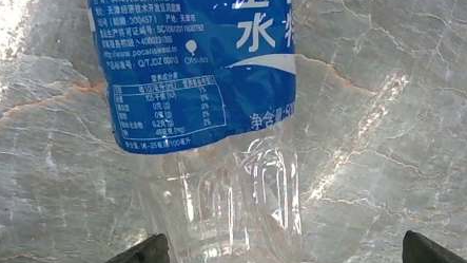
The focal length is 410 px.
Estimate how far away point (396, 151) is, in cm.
24.1
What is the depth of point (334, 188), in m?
0.243
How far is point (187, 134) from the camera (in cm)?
12.7
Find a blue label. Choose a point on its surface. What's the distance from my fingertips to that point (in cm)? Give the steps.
Where the fingertips would meet: at (284, 245), depth ≈ 14.9 cm
Blue label: at (191, 14), depth ≈ 12.0 cm
Ahead = object depth - fingertip depth = 12.0 - 14.9 = -2.9 cm
Right of the fingertips ≈ -2.7 cm
Down from the fingertips ≈ -7.1 cm
Straight-line distance = √(ahead² + right² + down²) = √((-2.9)² + (-2.7)² + (-7.1)²) = 8.1 cm
